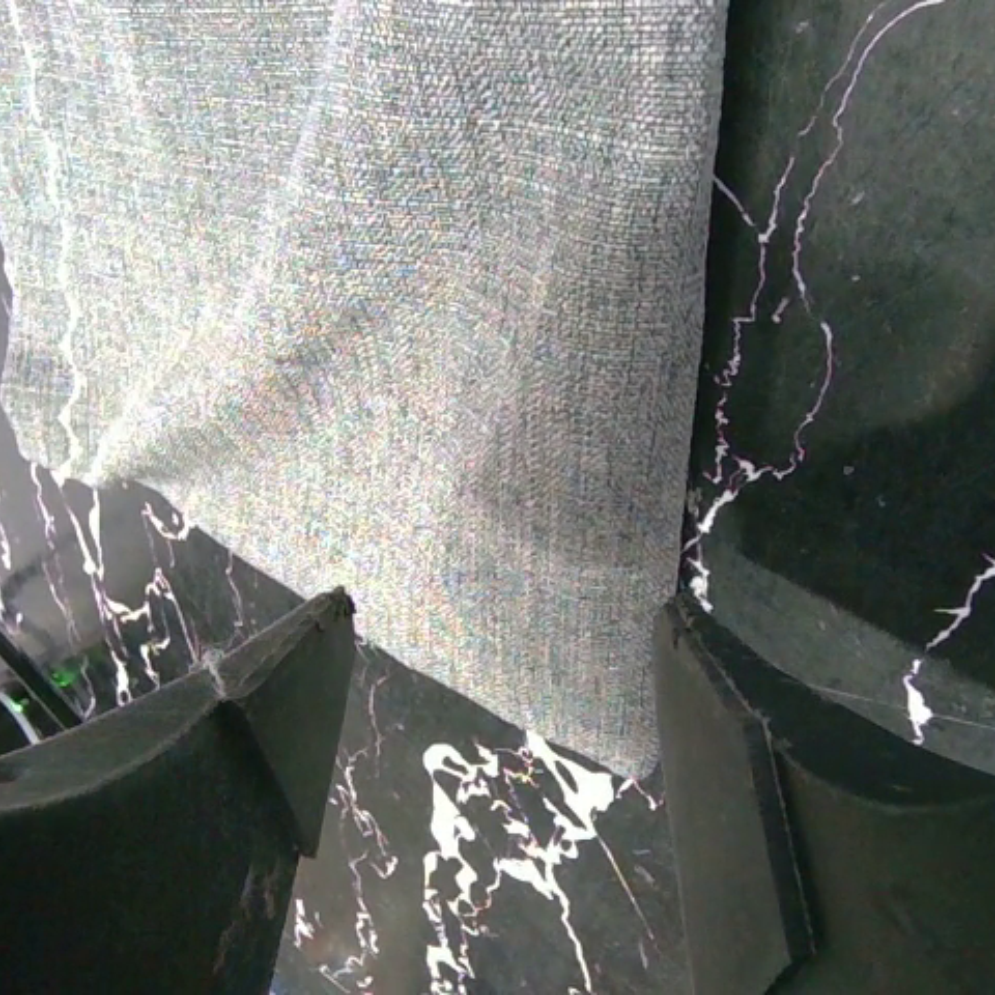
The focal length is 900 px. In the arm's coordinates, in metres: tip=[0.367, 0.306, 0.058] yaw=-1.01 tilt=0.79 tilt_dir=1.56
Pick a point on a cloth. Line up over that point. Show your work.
Cloth: pixel (349, 206)
Going straight down, the gripper lands at: (604, 541)
Offset right in the picture ≈ -0.054 m
Offset up in the picture ≈ 0.057 m
Picture right, in the arm's axes = (cos(yaw), sin(yaw)) = (cos(-1.01), sin(-1.01)) = (0.532, -0.847)
Picture up, in the arm's axes = (-sin(yaw), cos(yaw)) = (0.847, 0.532)
Move = offset right × picture right + offset up × picture up = -0.054 × (0.532, -0.847) + 0.057 × (0.847, 0.532) = (0.020, 0.076) m
Target = tip + move = (0.367, 0.306) + (0.020, 0.076) = (0.387, 0.382) m
Length of the move = √(0.020² + 0.076²) = 0.079 m
Already lined up (within 0.02 m)? 0.079 ≥ 0.02, so no
